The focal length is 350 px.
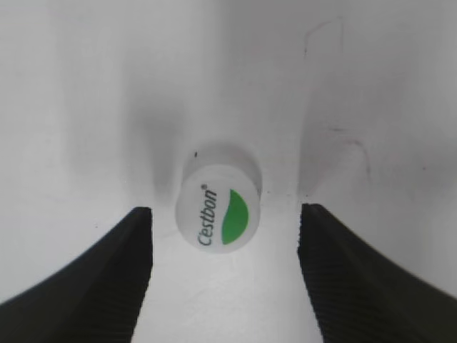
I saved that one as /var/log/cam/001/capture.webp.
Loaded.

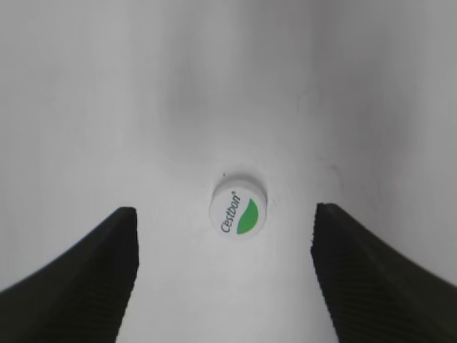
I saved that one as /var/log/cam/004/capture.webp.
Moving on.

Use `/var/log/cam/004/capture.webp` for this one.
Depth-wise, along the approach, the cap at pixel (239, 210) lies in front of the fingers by 5.8 centimeters.
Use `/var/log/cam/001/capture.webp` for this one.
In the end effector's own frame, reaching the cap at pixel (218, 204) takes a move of 0.3 centimeters left, 0.7 centimeters up and 0.7 centimeters forward.
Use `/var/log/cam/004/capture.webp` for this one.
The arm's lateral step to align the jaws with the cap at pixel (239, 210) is 0.8 centimeters right.
